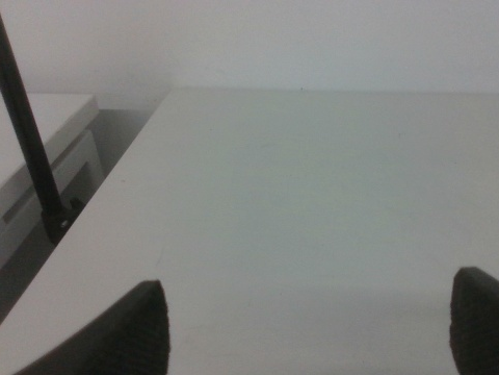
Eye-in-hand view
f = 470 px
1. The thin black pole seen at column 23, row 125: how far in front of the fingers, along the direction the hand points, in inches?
The thin black pole seen at column 23, row 125 is 11 inches ahead.
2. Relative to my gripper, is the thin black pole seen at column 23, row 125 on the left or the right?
Left, that's it.
